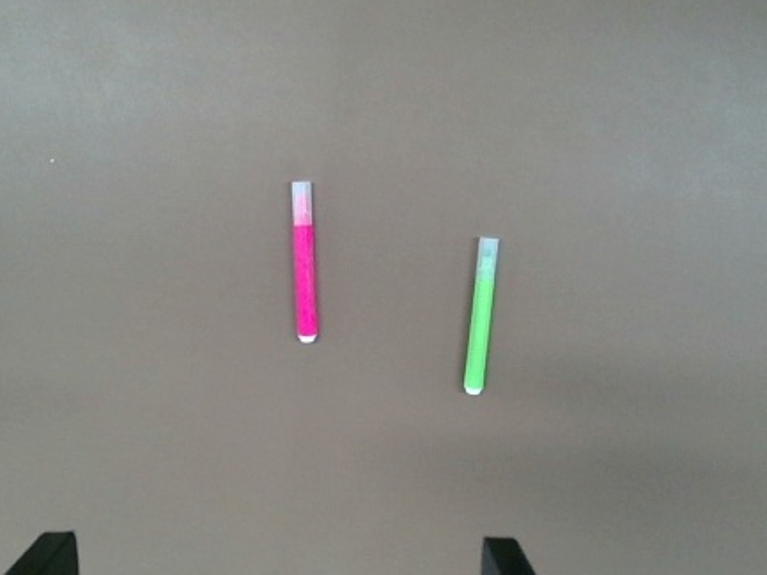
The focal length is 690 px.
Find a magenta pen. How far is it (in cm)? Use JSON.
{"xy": [305, 276], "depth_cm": 56.0}
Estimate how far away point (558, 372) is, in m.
0.58
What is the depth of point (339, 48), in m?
0.54
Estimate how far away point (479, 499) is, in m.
0.60
